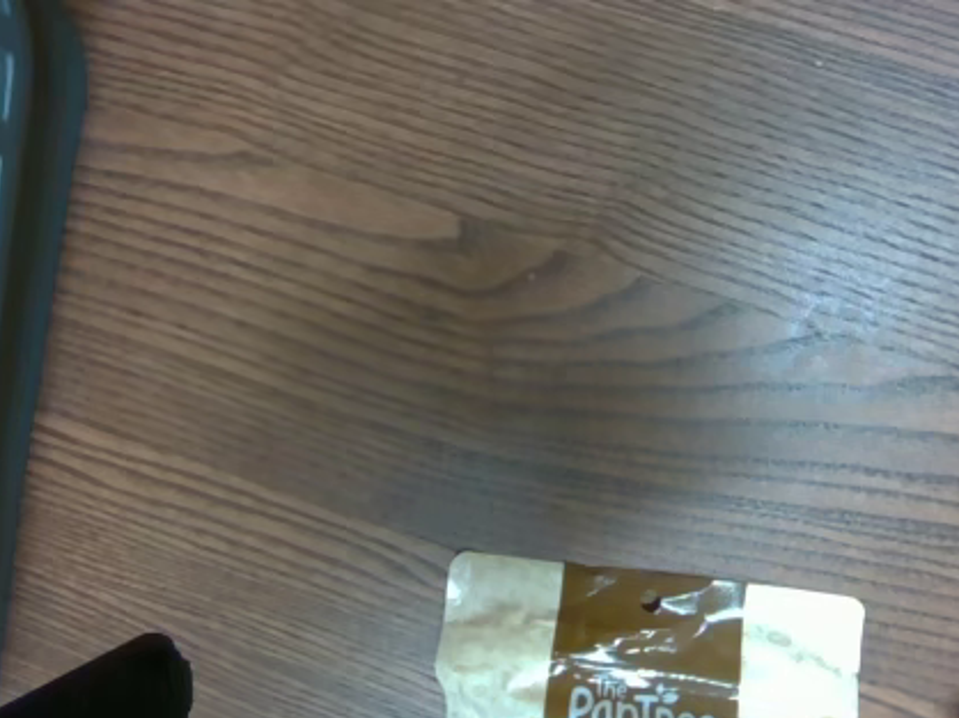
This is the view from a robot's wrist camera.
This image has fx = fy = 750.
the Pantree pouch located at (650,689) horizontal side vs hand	right
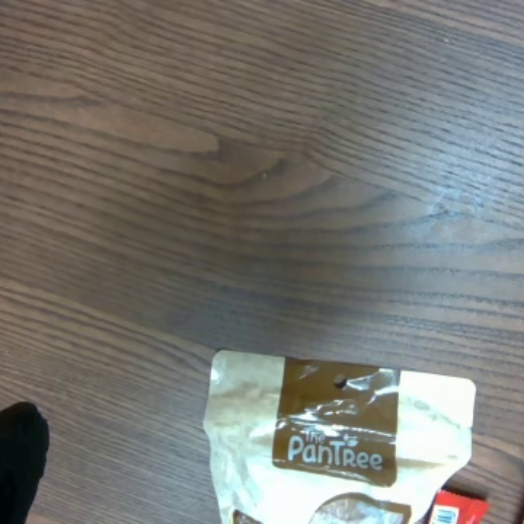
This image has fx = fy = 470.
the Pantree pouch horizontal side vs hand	right
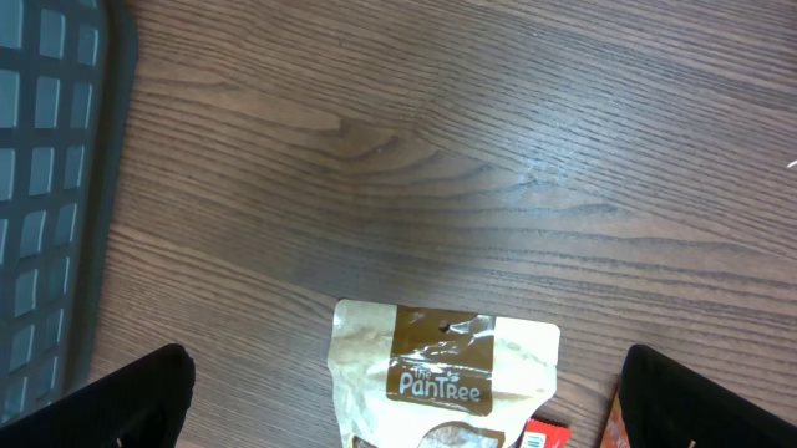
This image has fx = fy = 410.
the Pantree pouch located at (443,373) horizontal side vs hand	right
